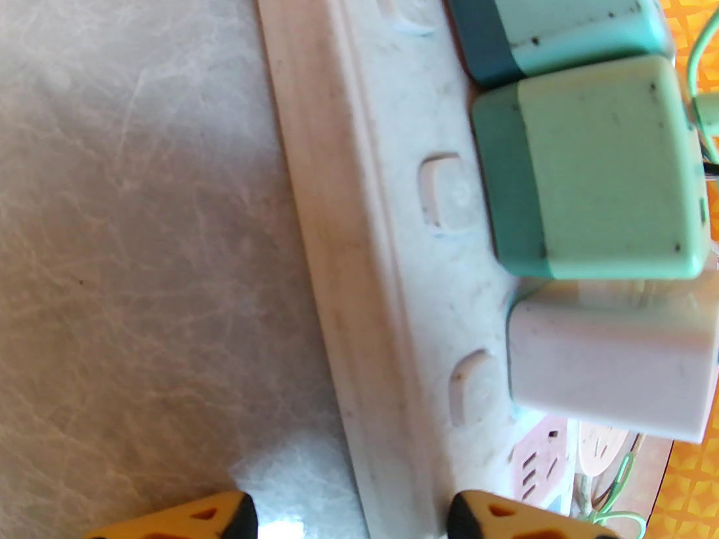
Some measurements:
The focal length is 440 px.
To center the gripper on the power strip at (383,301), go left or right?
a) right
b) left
a
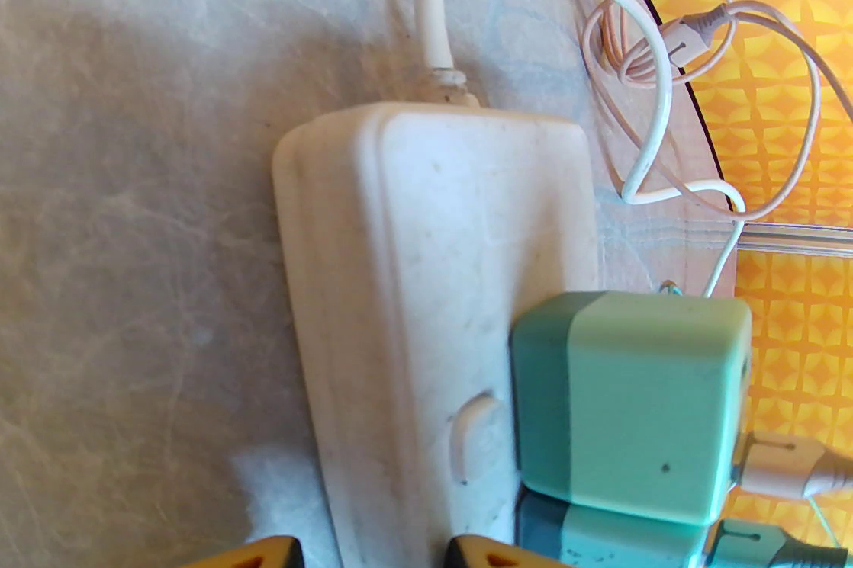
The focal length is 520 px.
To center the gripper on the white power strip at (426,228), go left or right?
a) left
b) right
b
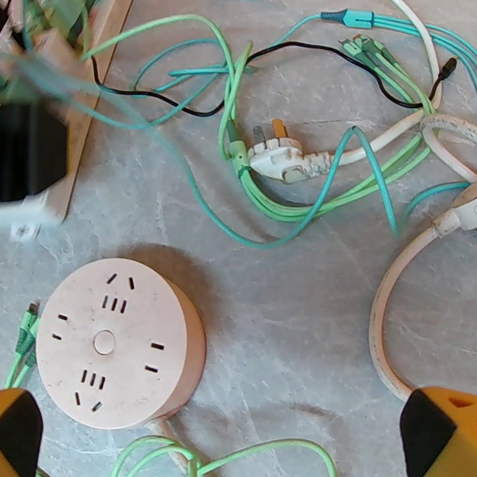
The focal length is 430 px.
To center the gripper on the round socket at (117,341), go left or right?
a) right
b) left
b
